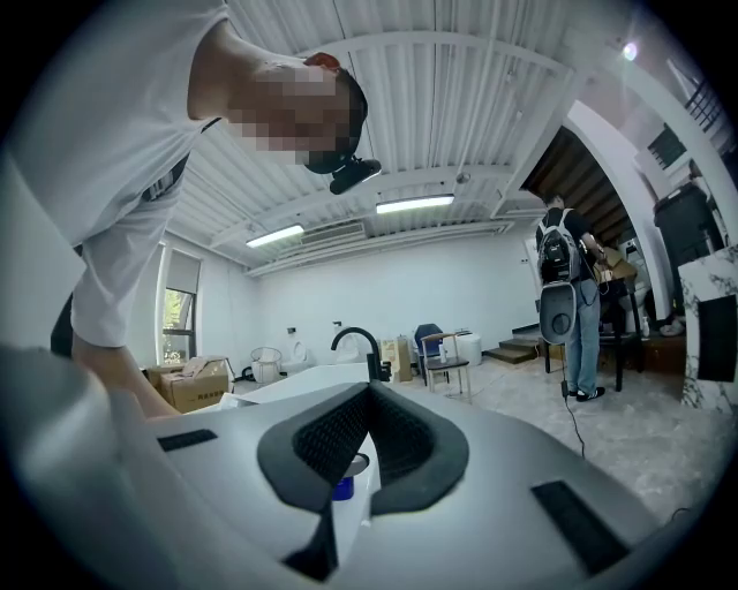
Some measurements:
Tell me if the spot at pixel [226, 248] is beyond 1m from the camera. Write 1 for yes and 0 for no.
1
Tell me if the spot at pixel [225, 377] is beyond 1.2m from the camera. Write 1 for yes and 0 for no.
1
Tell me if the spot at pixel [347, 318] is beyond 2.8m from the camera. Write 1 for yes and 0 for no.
1
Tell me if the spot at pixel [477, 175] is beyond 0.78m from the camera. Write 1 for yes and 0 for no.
1
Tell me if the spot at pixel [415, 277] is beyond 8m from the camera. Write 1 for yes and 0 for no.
0
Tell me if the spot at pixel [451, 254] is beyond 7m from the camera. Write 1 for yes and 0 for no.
0
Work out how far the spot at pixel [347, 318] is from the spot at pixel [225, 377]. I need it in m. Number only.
2.35
